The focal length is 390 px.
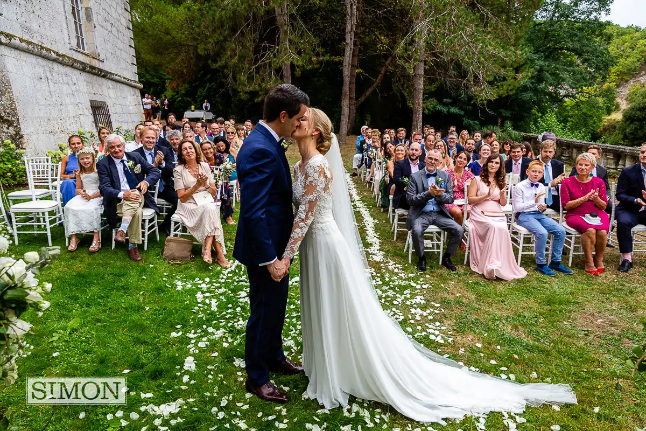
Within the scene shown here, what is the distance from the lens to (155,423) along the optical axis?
9.44 feet

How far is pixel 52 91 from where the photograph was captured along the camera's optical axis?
10.4 metres

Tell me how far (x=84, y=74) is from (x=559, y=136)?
69.5ft

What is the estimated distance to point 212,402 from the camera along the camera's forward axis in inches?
123

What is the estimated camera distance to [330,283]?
2941 mm

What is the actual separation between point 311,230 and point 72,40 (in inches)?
512

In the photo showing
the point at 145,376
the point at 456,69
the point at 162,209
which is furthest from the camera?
the point at 456,69

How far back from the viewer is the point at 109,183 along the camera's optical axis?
5.88 meters

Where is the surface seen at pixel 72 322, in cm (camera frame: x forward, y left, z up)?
(175, 111, -47)

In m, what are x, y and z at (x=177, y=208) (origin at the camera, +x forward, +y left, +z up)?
(5.99, 2.20, 0.11)

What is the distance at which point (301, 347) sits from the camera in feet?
12.8

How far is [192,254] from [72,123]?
8075mm

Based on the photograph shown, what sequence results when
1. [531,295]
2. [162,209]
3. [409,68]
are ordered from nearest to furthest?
1. [531,295]
2. [162,209]
3. [409,68]

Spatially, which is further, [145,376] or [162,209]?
[162,209]

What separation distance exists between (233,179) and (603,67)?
24.8m

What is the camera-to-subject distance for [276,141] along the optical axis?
2.81m

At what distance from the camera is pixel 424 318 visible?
4.54m

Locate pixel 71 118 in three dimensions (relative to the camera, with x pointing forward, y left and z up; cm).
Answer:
(1143, 728, 282)

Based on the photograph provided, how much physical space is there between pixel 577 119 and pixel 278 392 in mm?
30079

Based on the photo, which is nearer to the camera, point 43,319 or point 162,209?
point 43,319

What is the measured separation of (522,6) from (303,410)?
1798 centimetres

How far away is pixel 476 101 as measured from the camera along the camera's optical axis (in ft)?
67.4
